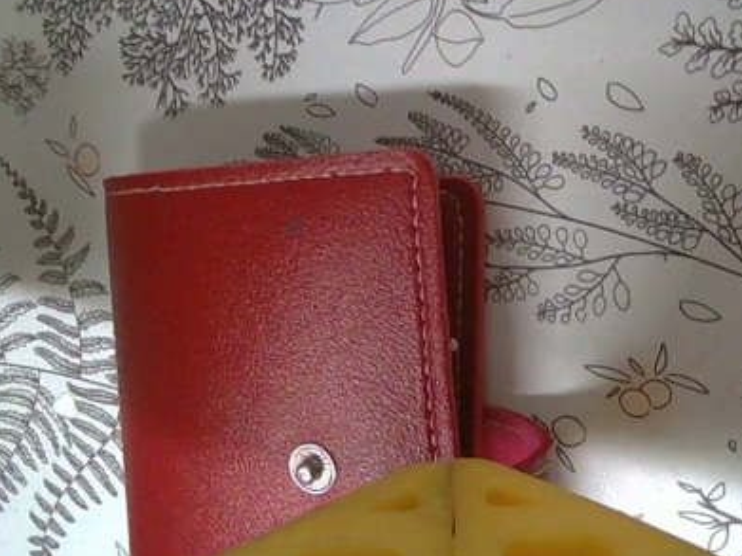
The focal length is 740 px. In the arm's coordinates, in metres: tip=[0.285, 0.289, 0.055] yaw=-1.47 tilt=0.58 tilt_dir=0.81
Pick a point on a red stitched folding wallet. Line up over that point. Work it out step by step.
Red stitched folding wallet: pixel (298, 298)
Going straight down, the gripper lands at: (536, 415)
Error right in the image ≈ -0.033 m
Error up in the image ≈ 0.022 m
Image right, in the arm's axes = (cos(yaw), sin(yaw)) = (cos(-1.47), sin(-1.47)) = (0.101, -0.995)
Image up, in the arm's axes = (-sin(yaw), cos(yaw)) = (0.995, 0.101)
Move = error right × image right + error up × image up = -0.033 × (0.101, -0.995) + 0.022 × (0.995, 0.101) = (0.019, 0.035) m
New position = tip + move = (0.285, 0.289) + (0.019, 0.035) = (0.304, 0.324) m
Length of the move = √(0.019² + 0.035²) = 0.040 m
Lined up to begin with (within 0.02 m)? 0.040 ≥ 0.02, so no
